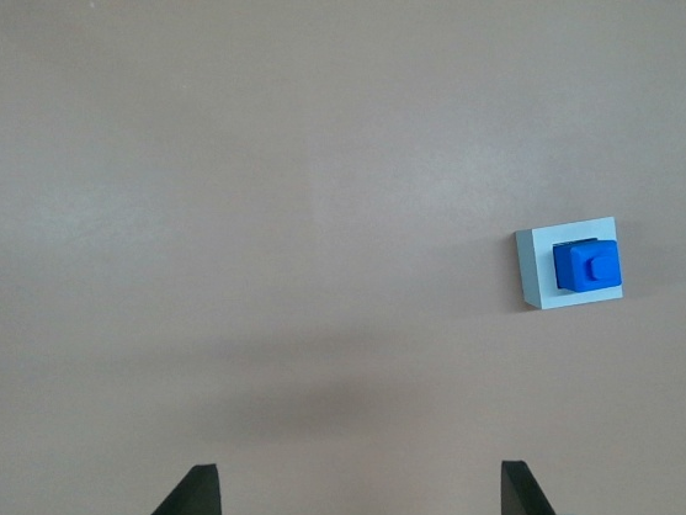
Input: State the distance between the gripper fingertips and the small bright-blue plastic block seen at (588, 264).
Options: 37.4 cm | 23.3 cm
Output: 37.4 cm
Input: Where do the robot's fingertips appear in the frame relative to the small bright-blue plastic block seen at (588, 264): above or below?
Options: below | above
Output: below
